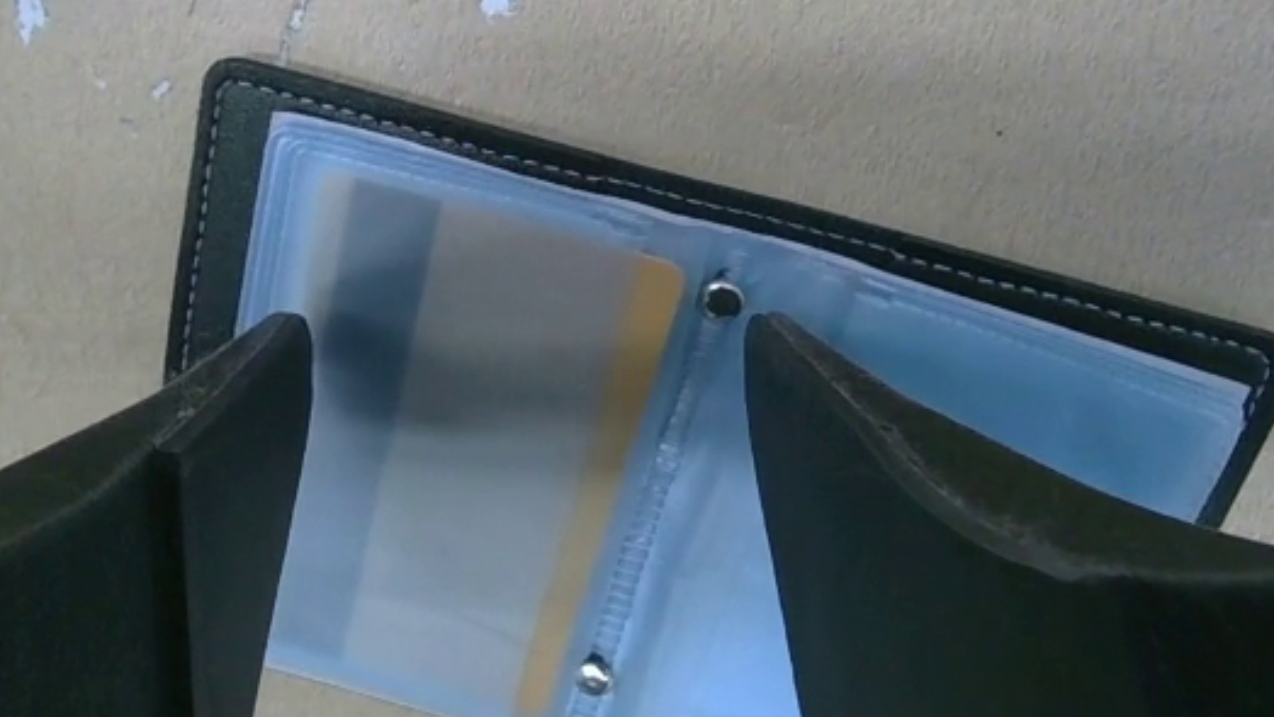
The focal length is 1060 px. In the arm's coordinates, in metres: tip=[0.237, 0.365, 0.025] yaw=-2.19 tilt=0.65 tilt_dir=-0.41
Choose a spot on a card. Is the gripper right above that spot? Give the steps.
Card: at (485, 443)
Going straight down, the gripper lands at: (537, 312)
Offset right in the picture ~ -0.008 m
Offset up in the picture ~ -0.023 m
Picture right, in the arm's axes = (cos(yaw), sin(yaw)) = (cos(-2.19), sin(-2.19)) = (-0.580, -0.814)
Picture up, in the arm's axes = (-sin(yaw), cos(yaw)) = (0.814, -0.580)
Move = offset right * picture right + offset up * picture up = -0.008 * (-0.580, -0.814) + (-0.023) * (0.814, -0.580) = (-0.014, 0.020) m
New position = tip + move = (0.237, 0.365) + (-0.014, 0.020) = (0.223, 0.385) m
Length of the move = sqrt((-0.014)**2 + 0.020**2) = 0.024 m
Lined up (within 0.02 m)? 0.024 >= 0.02, so no
